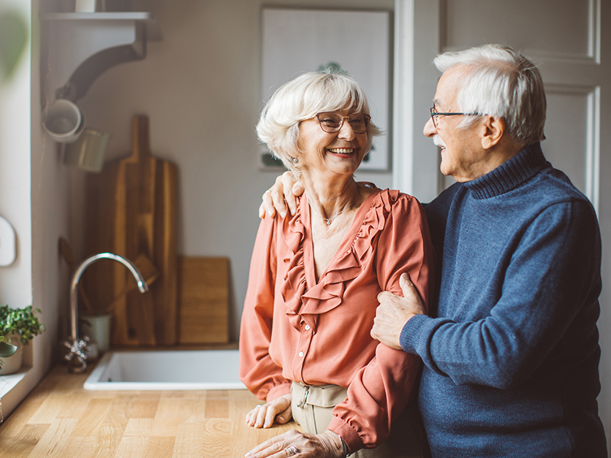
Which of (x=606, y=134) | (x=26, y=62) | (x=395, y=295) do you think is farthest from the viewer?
(x=606, y=134)

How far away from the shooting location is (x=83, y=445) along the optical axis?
1.16 meters

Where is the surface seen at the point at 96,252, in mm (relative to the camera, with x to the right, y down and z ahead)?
(-846, 95, 2018)

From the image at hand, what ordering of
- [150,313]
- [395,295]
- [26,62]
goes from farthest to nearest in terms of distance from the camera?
[150,313] > [26,62] > [395,295]

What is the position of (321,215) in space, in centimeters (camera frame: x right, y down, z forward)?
(4, -3, 120)

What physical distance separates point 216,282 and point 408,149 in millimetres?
969

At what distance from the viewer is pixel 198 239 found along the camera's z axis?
2105mm

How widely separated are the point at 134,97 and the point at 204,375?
115cm

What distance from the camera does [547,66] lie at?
1.67 m

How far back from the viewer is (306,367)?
1105 millimetres

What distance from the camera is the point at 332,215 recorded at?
47.4 inches

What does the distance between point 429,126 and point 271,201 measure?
1.42 ft

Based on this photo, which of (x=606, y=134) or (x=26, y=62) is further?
(x=606, y=134)

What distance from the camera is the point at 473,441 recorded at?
0.98 m

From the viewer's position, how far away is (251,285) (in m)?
1.29

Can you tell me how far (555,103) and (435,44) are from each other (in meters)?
0.47

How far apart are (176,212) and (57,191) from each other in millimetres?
466

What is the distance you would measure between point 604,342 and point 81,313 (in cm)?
189

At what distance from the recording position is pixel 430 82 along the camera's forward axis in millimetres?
1614

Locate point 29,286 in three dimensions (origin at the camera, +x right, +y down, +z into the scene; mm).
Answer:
(-806, 169, 1458)

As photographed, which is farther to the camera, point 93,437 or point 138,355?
point 138,355

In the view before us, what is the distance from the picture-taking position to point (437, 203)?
1.28 m

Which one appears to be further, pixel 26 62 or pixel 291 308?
pixel 26 62
